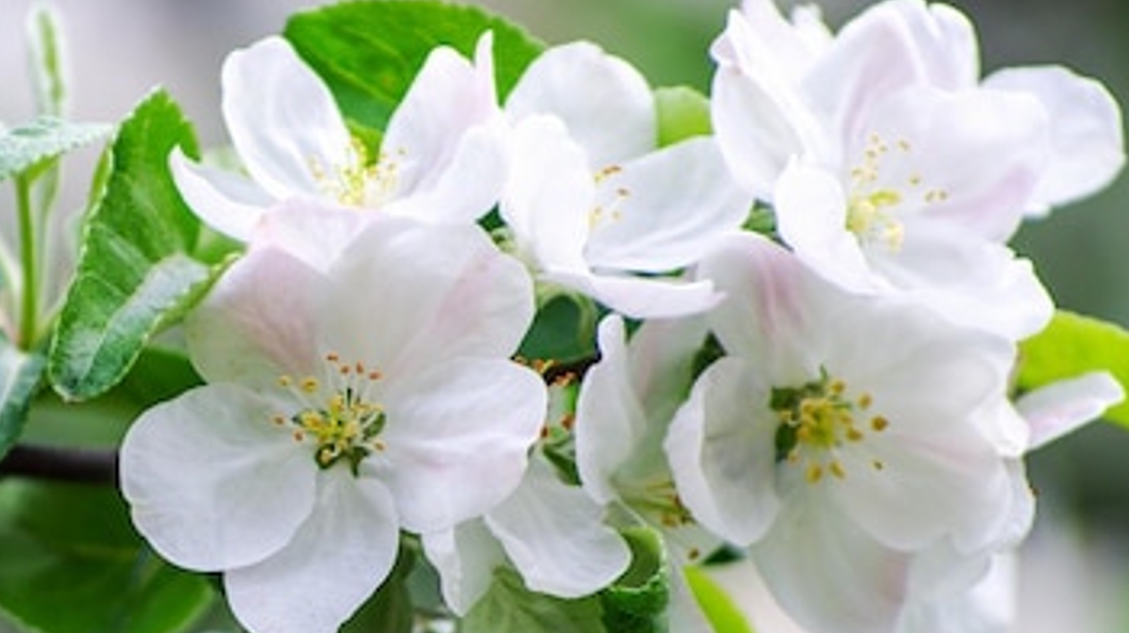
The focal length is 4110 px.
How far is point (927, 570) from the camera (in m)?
0.413
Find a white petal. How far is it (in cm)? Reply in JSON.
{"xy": [213, 480], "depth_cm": 39.6}
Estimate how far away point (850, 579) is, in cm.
41.2
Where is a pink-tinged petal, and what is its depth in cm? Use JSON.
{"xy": [426, 297], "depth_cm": 39.3}
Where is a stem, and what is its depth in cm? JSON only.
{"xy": [30, 265], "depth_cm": 42.2}
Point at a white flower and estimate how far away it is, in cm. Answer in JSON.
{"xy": [339, 419], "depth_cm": 39.6}
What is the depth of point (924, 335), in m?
0.398
